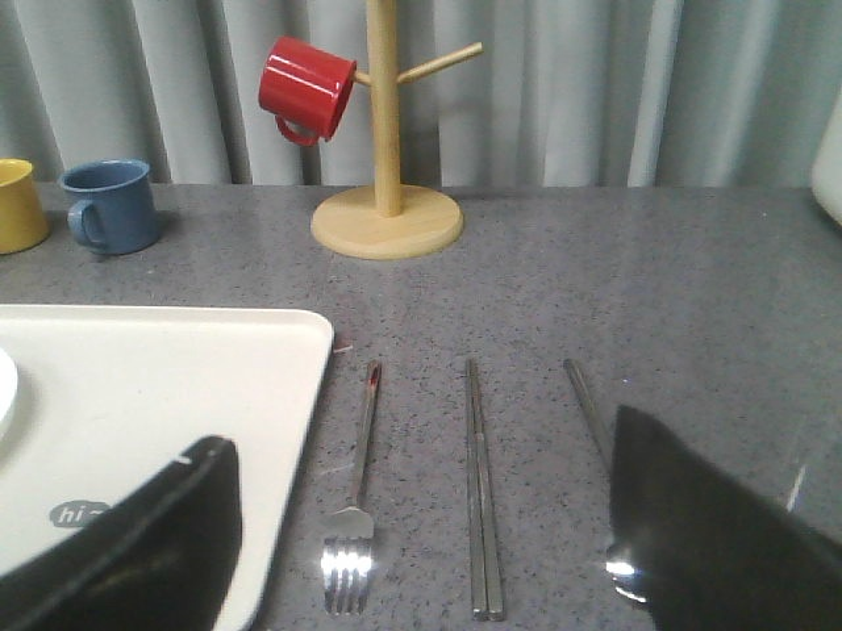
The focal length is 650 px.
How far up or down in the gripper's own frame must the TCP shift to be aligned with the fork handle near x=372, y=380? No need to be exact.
Down 13 cm.
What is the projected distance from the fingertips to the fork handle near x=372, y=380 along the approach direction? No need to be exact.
29 cm.
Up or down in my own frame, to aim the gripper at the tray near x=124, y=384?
Down.
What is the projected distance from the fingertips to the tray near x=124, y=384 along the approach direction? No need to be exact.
29 cm.
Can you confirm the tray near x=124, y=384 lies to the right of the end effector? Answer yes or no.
No.
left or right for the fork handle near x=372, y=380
Left.
